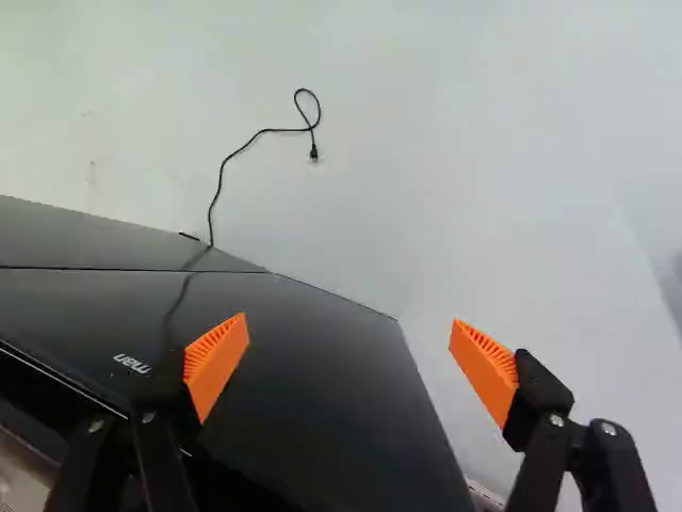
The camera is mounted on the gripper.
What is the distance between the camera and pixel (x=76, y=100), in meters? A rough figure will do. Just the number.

1.07

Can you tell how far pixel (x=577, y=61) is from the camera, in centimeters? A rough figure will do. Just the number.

87

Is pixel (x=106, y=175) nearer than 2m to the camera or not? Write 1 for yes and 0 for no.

1

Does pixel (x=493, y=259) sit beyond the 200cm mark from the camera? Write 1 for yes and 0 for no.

0

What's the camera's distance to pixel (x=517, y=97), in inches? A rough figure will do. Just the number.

35

